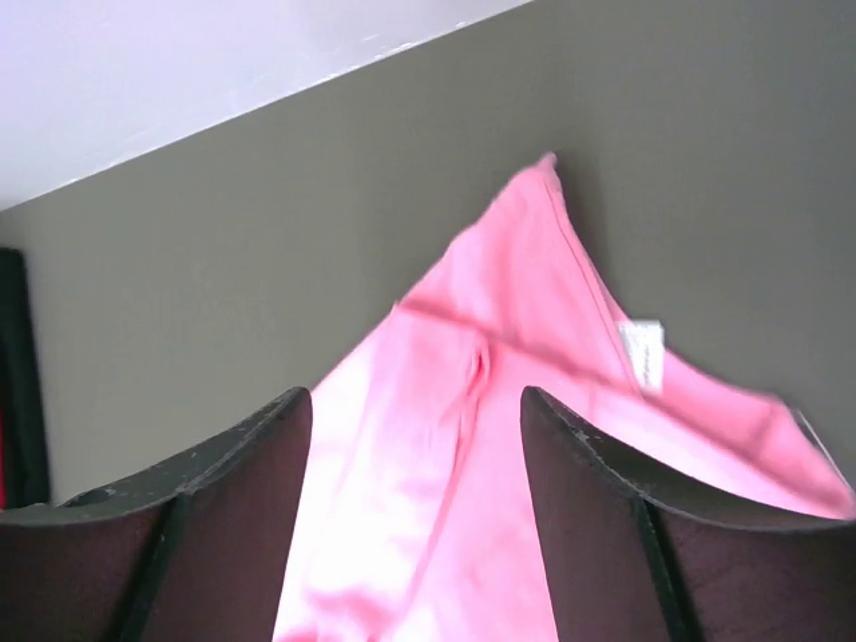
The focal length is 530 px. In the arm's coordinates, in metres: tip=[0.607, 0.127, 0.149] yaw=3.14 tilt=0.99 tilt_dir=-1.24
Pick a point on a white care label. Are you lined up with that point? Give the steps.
White care label: pixel (644, 337)
Where the gripper would land if lowered straight down: (517, 378)
Error right in the picture ~ 0.054 m
Error up in the picture ~ 0.018 m
Picture right, in the arm's axes = (cos(yaw), sin(yaw)) = (cos(3.14), sin(3.14)) = (-1.000, 0.002)
Picture up, in the arm's axes = (-sin(yaw), cos(yaw)) = (-0.002, -1.000)
Move = error right * picture right + error up * picture up = 0.054 * (-1.000, 0.002) + 0.018 * (-0.002, -1.000) = (-0.054, -0.018) m
Goal = tip + move = (0.607, 0.127) + (-0.054, -0.018) = (0.553, 0.109) m
Distance to move = sqrt((-0.054)**2 + (-0.018)**2) = 0.057 m
Lined up (within 0.02 m)? 0.057 >= 0.02, so no
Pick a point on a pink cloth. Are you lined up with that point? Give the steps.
Pink cloth: pixel (415, 549)
Where the gripper would land if lowered straight down: (517, 378)
Error right in the picture ~ -0.054 m
Error up in the picture ~ -0.089 m
Picture right, in the arm's axes = (cos(yaw), sin(yaw)) = (cos(3.14), sin(3.14)) = (-1.000, 0.002)
Picture up, in the arm's axes = (-sin(yaw), cos(yaw)) = (-0.002, -1.000)
Move = error right * picture right + error up * picture up = -0.054 * (-1.000, 0.002) + (-0.089) * (-0.002, -1.000) = (0.054, 0.089) m
Goal = tip + move = (0.607, 0.127) + (0.054, 0.089) = (0.661, 0.216) m
Distance to move = sqrt(0.054**2 + 0.089**2) = 0.104 m
Lined up (within 0.02 m)? 0.104 >= 0.02, so no
